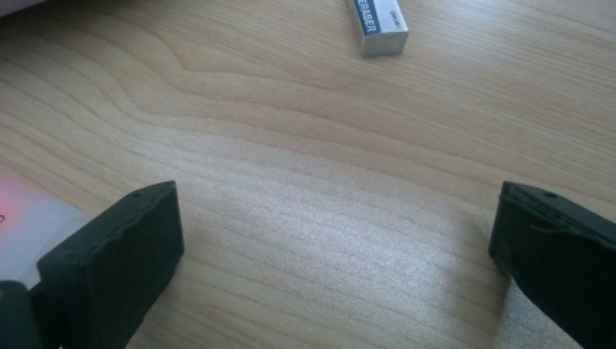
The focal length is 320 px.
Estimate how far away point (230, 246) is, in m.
0.098
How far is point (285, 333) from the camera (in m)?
0.087
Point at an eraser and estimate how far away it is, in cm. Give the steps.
Pixel: (377, 18)
Edge pixels: (355, 28), (406, 25)
Size in pixels = sqrt((406 - 355)**2 + (28 - 25)**2) = 51 px
True size ~ 2.0 cm
Depth = focal length * true size / size in pixels = 320 * 2.0 / 51 = 12.5 cm
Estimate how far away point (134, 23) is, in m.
0.142
